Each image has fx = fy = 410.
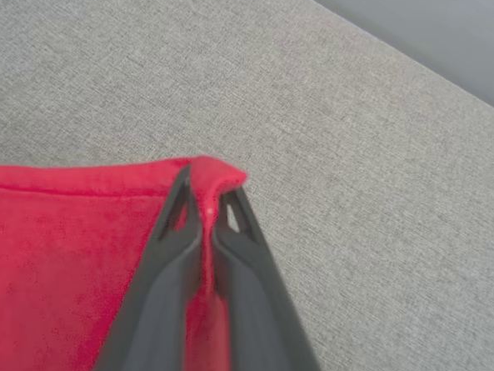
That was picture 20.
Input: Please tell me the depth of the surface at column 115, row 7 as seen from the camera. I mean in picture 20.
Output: ~22.5 centimetres
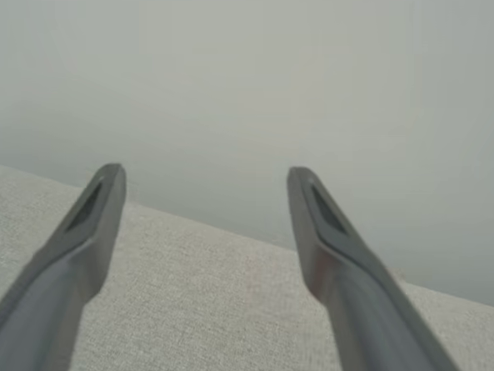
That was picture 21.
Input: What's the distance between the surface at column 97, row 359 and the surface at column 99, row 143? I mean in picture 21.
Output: ~46.9 centimetres
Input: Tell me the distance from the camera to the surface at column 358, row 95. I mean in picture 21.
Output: ~50.2 centimetres
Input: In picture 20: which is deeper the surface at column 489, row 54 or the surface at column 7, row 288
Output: the surface at column 489, row 54
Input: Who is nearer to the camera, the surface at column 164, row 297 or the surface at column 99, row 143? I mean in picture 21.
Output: the surface at column 164, row 297
